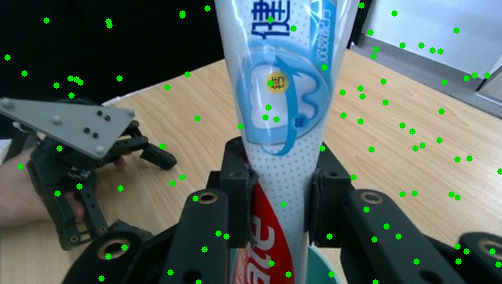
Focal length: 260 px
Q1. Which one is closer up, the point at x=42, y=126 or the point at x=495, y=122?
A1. The point at x=42, y=126

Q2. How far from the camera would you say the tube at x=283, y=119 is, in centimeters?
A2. Roughly 7cm

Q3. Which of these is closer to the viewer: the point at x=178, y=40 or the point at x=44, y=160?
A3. The point at x=44, y=160

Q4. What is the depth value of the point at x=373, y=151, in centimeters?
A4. Roughly 33cm

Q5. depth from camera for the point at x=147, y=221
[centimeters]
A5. Roughly 28cm

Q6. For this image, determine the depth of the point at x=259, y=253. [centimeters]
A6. Roughly 8cm

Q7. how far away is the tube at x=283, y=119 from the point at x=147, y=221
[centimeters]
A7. Roughly 26cm

